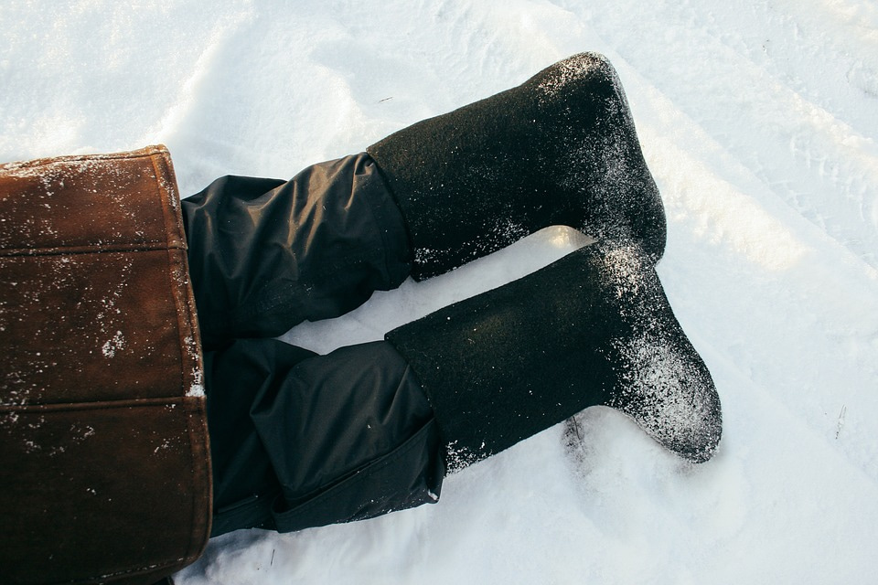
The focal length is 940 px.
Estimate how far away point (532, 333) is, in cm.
118.6
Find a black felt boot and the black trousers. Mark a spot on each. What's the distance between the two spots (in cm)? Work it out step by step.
Black felt boot: pixel (562, 356), depth ~ 118.6 cm
Black trousers: pixel (298, 392), depth ~ 116.7 cm
Gap in the image plane ~ 33.3 cm
Depth gap = 118.6 - 116.7 = 1.9 cm
Straight-line distance = sqrt(gap in the image plane**2 + depth gap**2) = sqrt(33.3**2 + 1.9**2) = 33.4 cm
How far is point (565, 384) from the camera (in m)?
1.197
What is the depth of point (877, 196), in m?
1.569
